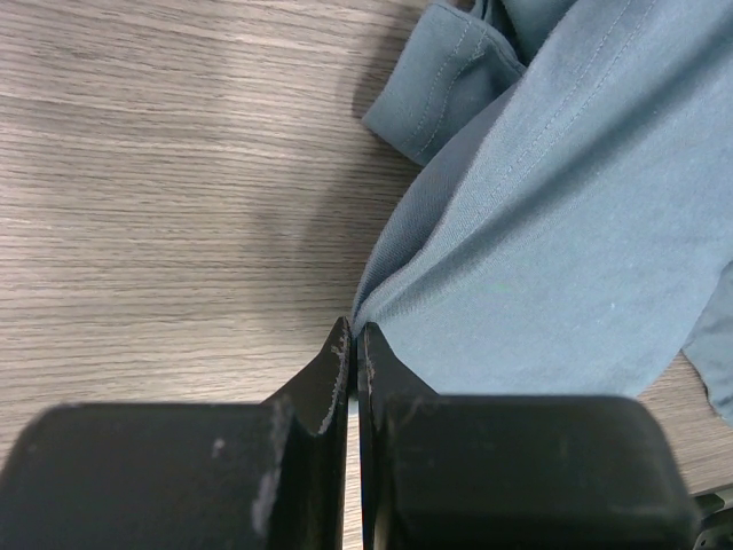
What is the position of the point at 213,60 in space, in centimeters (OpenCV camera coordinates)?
(-5.1, -7.1, 14.7)

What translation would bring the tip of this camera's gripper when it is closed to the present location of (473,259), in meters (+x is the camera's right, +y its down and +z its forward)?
(0.045, -0.025, 0.028)

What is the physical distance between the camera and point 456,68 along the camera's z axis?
166mm

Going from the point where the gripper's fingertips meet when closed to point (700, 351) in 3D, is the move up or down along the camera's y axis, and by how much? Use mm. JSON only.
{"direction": "down", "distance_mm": 30}

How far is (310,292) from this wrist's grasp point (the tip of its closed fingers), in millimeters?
40

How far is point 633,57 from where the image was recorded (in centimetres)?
15.6

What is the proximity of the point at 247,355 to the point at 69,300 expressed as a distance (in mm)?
65

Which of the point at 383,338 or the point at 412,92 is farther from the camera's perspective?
the point at 412,92

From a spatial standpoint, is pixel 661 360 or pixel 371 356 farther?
pixel 661 360

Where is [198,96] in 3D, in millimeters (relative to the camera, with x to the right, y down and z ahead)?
(-56, -60, 148)

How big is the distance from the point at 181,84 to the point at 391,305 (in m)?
0.102

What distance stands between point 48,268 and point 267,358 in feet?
0.270

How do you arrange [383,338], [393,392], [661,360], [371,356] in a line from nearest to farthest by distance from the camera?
[393,392] < [371,356] < [383,338] < [661,360]

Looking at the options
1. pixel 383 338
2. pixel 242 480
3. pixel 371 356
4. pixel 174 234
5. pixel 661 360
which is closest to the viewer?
pixel 242 480

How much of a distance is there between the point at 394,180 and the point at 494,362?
9.7cm

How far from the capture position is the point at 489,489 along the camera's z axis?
0.030 metres

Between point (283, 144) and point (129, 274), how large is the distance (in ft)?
0.232

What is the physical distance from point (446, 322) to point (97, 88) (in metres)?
0.149

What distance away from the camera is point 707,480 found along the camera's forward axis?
1.127ft

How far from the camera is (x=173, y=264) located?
160 millimetres

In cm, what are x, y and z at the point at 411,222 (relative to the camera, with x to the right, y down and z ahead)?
(1.4, -1.8, 14.5)

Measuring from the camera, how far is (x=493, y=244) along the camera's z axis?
0.584 feet

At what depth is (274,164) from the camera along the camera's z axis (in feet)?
0.535

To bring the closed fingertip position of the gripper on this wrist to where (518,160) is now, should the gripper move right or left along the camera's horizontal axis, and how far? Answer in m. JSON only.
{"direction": "right", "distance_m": 0.052}

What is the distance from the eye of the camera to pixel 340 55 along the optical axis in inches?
6.32

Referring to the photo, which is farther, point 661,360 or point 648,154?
point 661,360

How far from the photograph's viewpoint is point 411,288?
6.58 inches
